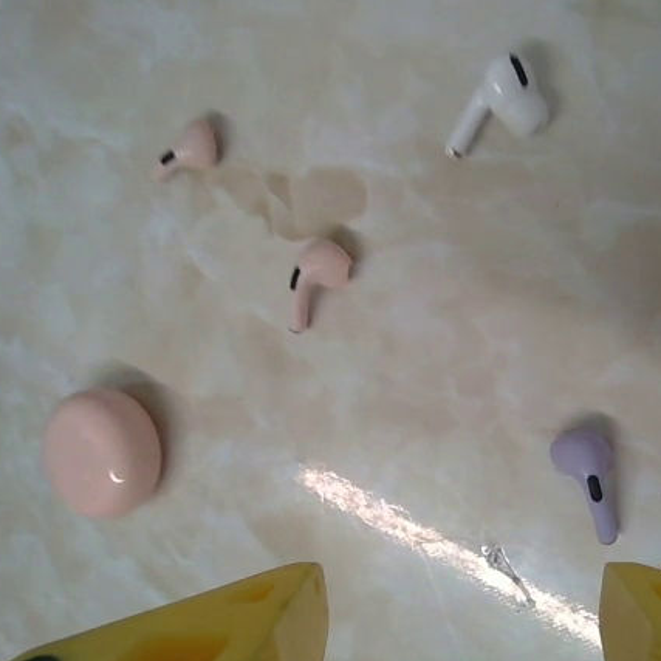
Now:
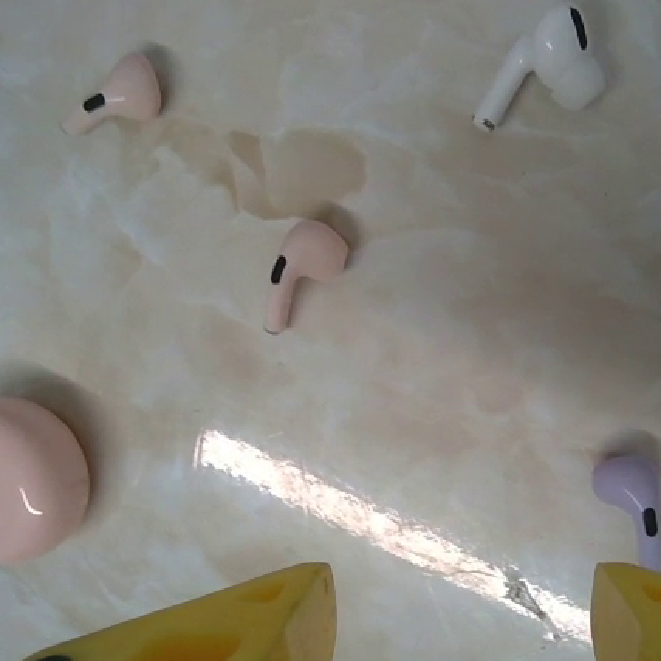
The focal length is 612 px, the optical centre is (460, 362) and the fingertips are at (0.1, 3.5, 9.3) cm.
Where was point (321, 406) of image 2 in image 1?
[334, 393]
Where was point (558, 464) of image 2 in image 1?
[526, 441]
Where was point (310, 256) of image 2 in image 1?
[321, 267]
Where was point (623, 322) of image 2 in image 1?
[575, 315]
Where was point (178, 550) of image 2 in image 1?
[226, 516]
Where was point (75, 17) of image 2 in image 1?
[161, 97]
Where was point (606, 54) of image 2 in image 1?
[548, 89]
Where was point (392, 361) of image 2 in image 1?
[389, 354]
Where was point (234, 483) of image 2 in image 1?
[268, 460]
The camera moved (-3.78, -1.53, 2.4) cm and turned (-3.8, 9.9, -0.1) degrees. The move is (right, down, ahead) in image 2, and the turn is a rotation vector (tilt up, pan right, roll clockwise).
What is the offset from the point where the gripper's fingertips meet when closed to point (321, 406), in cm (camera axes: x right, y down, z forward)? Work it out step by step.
In image 1: (334, 393)
Lens distortion: small
Corrected for the turn = (334, 393) rotated by (3.8, -9.9, 0.1) degrees = (219, 353)
Shift in x = 219 - 321 = -102 px
Pixels from centre = 219 - 460 = -241 px
Depth = (focal length * move right - pixels from centre * move ahead) / shift = (612 * (-3.78) - (-241) * 2.4) / (-102) = (-2313.36 - (-578.4)) / (-102) = -1734.96 / (-102) = 17.0 cm
Right of the camera = (x - centre x) * depth / focal length = (321 - 460) * 17.0 / 612 = -3.9 cm
Down from the camera = (y - centre y) * depth / focal length = (406 - 362) * 17.0 / 612 = 1.2 cm
Offset = (right, down, depth) - fingertips = (-3.9, 1.2, 17.0) - (0.1, 3.5, 9.3) = (-4.0, -2.3, 7.7) cm
Is that point where the fingertips would close? no
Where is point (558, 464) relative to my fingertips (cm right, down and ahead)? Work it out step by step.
In image 1: (526, 441)
Lens distortion: small
Corrected for the turn = (526, 441) rotated by (3.8, -9.9, 0.1) degrees = (420, 400)
Shift in x = 420 - 558 = -138 px
Pixels from centre = 420 - 460 = -40 px
Depth = (focal length * move right - pixels from centre * move ahead) / shift = (612 * (-3.78) - (-40) * 2.4) / (-138) = (-2313.36 - (-96)) / (-138) = -2217.36 / (-138) = 16.1 cm
Right of the camera = (x - centre x) * depth / focal length = (558 - 460) * 16.1 / 612 = 2.6 cm
Down from the camera = (y - centre y) * depth / focal length = (464 - 362) * 16.1 / 612 = 2.7 cm
Offset = (right, down, depth) - fingertips = (2.6, 2.7, 16.1) - (0.1, 3.5, 9.3) = (2.5, -0.8, 6.8) cm
Is that point where the fingertips would close? no
